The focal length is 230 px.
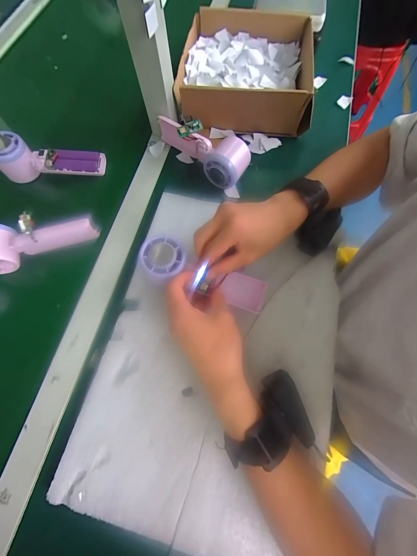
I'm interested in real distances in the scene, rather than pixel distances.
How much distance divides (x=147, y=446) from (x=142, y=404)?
4.3 centimetres

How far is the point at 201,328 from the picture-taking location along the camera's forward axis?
22.9 centimetres

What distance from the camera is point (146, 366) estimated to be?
11.27 inches

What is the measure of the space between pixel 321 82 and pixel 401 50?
3.231 ft

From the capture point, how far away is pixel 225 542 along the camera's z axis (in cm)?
23.0

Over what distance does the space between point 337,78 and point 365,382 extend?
568 mm

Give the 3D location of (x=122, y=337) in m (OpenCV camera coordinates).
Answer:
(-0.111, 0.077, 0.299)

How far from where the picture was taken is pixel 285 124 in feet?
1.271

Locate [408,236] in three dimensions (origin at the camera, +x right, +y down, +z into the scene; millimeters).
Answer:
(216, -45, 250)

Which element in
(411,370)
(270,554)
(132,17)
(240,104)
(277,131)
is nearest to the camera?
(411,370)

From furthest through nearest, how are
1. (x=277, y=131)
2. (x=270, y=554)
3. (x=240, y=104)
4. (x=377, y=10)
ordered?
(x=377, y=10) → (x=277, y=131) → (x=240, y=104) → (x=270, y=554)

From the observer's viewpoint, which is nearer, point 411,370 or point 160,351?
point 411,370

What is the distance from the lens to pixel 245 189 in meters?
0.415

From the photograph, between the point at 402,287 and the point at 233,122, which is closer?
the point at 402,287

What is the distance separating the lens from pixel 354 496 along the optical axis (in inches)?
14.56

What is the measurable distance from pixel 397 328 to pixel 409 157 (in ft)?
0.732

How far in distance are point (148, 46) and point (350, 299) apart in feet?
1.349

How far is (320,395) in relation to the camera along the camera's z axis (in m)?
0.277

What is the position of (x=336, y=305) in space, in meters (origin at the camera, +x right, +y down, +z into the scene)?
(0.168, 0.037, 0.304)

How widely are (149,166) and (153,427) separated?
38.5cm

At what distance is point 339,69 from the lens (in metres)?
0.471

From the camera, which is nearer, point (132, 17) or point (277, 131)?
point (132, 17)

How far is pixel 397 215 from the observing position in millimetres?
283
